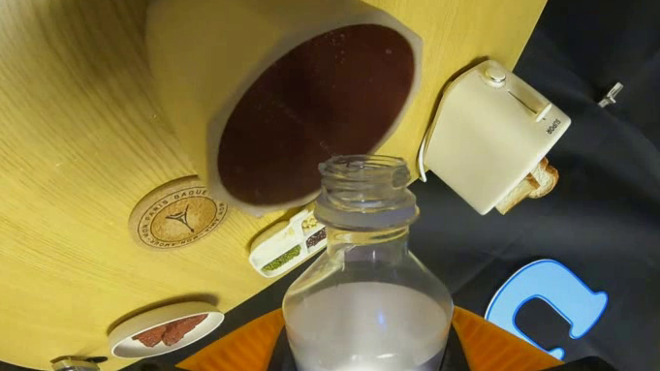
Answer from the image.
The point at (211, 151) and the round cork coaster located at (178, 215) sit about 18.6 centimetres from each other.
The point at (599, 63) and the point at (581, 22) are 16.4 centimetres apart.
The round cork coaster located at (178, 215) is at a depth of 22.8 centimetres.
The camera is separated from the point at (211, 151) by 7.0 centimetres.
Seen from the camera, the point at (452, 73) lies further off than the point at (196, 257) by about 7.3 centimetres.
